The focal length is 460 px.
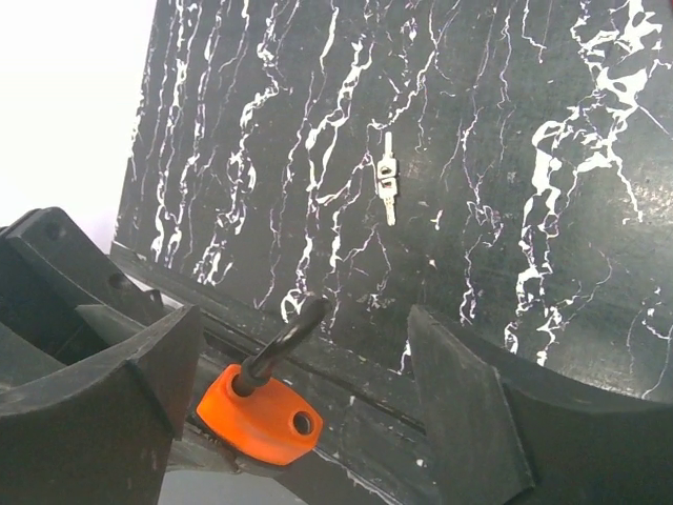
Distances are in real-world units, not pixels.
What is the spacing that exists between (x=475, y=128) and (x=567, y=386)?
30.5 centimetres

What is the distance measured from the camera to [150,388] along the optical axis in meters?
0.094

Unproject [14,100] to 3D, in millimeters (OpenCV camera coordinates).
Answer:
(-430, -203, 581)

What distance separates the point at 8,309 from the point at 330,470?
0.322 metres

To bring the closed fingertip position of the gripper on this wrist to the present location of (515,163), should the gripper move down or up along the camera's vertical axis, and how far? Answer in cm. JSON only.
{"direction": "up", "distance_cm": 8.5}

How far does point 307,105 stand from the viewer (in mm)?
462

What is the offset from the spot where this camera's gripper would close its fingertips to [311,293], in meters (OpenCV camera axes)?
(-0.014, 0.019, 0.294)

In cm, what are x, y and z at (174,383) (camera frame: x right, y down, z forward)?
(-4.0, 3.2, 11.0)

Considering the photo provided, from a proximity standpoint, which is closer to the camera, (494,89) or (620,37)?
(620,37)

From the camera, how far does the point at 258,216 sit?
49.3cm

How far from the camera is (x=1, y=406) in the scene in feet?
0.205

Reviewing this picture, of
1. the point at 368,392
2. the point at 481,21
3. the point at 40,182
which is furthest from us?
the point at 40,182

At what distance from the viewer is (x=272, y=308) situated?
0.471m

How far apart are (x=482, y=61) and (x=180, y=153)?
39.0 cm

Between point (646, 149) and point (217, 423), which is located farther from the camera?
point (646, 149)

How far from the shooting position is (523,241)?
33.2cm

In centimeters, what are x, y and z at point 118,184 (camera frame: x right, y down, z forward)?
(-33.5, -10.4, 68.0)

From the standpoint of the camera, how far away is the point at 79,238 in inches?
7.35

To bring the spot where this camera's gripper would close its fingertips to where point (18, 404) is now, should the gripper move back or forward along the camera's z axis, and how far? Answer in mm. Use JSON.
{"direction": "back", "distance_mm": 81}

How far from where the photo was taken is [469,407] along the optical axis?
89mm

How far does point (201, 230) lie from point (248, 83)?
0.595 feet

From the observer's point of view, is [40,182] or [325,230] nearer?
[325,230]

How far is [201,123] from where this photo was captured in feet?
1.851

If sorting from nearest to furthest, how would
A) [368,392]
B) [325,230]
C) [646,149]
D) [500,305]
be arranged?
1. [646,149]
2. [500,305]
3. [368,392]
4. [325,230]

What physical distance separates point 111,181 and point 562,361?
65.3 cm

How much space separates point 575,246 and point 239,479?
40.0 cm

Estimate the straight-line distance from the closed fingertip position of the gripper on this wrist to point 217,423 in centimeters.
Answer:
5.5
